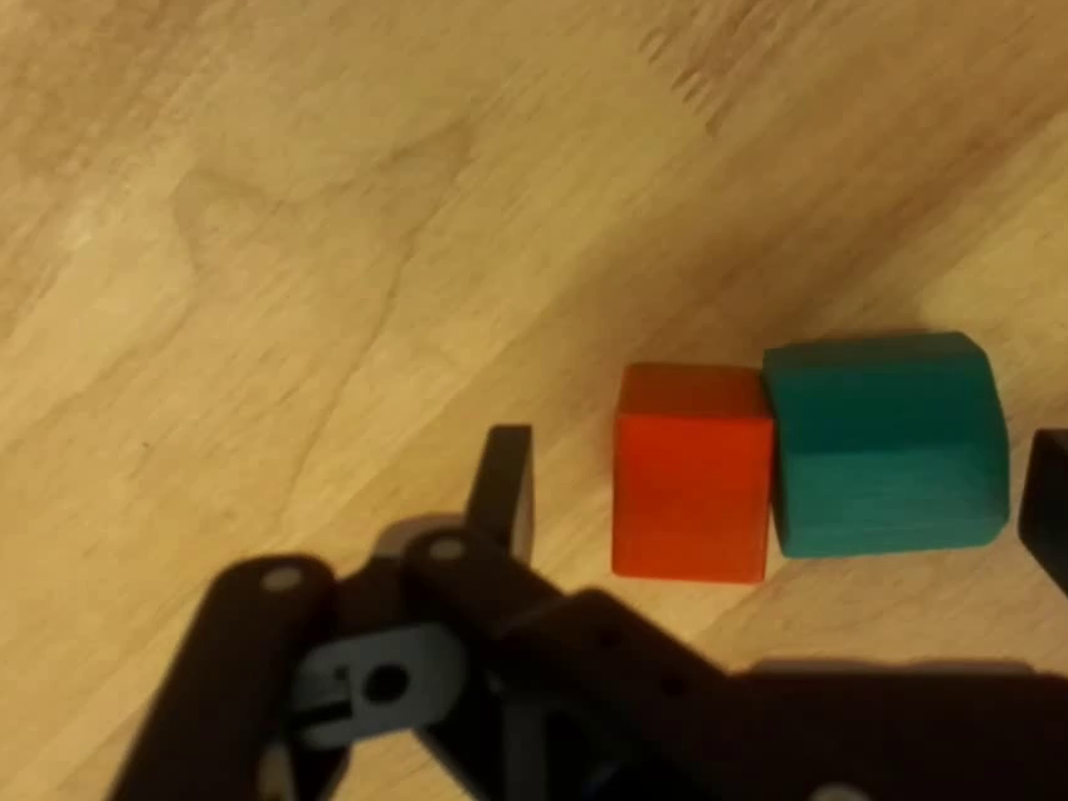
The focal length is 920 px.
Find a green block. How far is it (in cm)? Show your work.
Pixel: (888, 413)
Edges: (777, 454), (1006, 434)
Span in pixels = √((1006 - 777)² + (454 - 434)²) = 230 px
True span ≈ 3.8 cm
Depth = focal length × true span / span in pixels = 920 × 3.8 / 230 = 15.2 cm
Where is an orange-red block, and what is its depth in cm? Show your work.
Pixel: (693, 450)
Edges: (615, 468), (770, 476)
Span in pixels = √((770 - 615)² + (476 - 468)²) = 155 px
True span ≈ 2.7 cm
Depth = focal length × true span / span in pixels = 920 × 2.7 / 155 = 16.0 cm
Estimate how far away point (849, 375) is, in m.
0.164
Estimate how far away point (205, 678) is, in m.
0.091
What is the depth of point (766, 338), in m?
0.189
